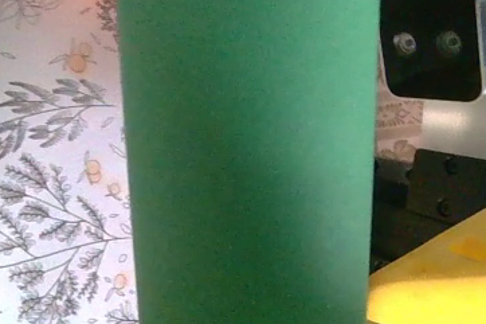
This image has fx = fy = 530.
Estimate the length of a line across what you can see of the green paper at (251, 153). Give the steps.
Physical size ≈ 2.5 cm
Opposite edges: (128, 153), (372, 153)
Size in pixels = 372 - 128 = 244 px
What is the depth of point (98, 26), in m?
0.316
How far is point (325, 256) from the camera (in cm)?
5.2
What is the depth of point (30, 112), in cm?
27.1
